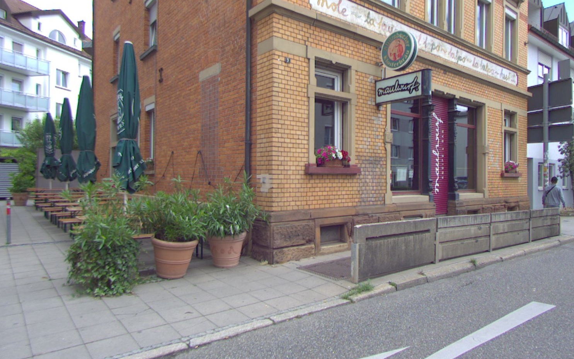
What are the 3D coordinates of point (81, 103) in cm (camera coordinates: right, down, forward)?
(-508, -180, 961)

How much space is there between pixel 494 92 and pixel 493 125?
39.2 inches

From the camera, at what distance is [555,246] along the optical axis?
9.31 m

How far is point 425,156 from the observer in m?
9.78

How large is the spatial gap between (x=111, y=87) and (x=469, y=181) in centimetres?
1402

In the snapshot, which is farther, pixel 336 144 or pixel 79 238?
pixel 336 144

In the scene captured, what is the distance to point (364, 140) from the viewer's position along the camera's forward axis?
8.14 m

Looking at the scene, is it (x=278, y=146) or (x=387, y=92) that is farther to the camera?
(x=387, y=92)

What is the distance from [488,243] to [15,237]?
10.4m

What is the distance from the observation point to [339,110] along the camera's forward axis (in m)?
7.98

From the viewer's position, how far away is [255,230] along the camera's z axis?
23.1 ft

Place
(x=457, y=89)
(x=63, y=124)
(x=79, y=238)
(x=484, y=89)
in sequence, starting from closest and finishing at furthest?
(x=79, y=238)
(x=457, y=89)
(x=484, y=89)
(x=63, y=124)

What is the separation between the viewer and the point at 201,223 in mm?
6012

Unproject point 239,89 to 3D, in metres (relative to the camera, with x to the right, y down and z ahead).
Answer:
(-0.95, -1.71, 7.64)

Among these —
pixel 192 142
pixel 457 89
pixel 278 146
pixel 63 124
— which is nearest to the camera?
pixel 278 146

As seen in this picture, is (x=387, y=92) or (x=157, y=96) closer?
(x=387, y=92)

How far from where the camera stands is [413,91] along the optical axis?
7.55 meters

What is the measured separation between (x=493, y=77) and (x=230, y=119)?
27.9 feet

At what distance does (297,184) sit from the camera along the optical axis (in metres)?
7.03

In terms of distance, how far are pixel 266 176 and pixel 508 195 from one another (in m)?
9.45

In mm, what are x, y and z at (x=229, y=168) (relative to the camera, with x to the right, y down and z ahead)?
(-1176, -215, 7943)

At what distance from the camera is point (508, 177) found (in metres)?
12.4

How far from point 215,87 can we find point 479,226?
6211 mm
